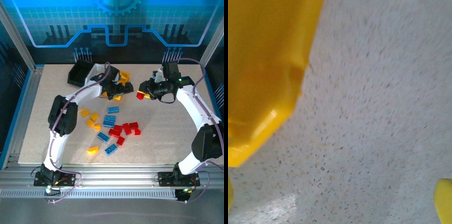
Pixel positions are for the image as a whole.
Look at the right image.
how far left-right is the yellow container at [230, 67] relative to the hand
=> I'd say 7.1 centimetres to the left.
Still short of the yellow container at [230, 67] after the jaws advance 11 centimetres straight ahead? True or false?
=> false
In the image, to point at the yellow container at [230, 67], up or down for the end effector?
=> Up, in the camera frame.
